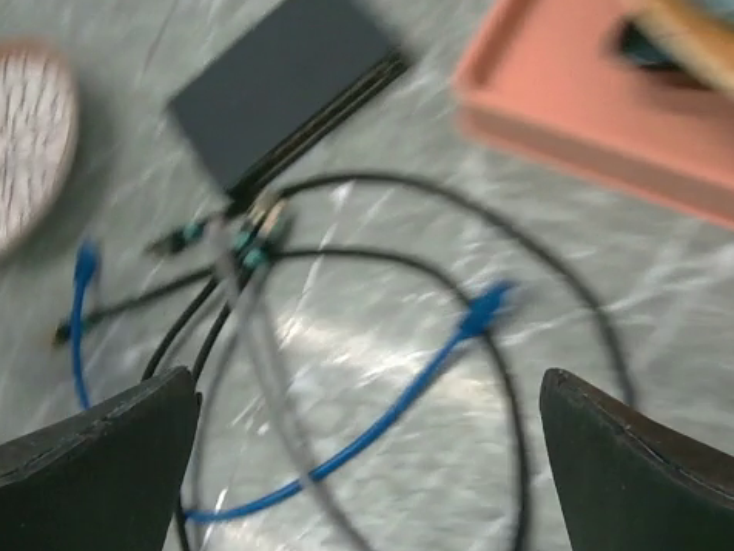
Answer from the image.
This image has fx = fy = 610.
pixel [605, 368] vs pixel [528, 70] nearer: Pixel [605, 368]
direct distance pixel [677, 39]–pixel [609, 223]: 10.2 cm
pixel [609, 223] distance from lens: 33.7 cm
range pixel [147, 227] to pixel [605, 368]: 33.4 cm
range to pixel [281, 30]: 43.6 cm
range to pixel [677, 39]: 26.7 cm
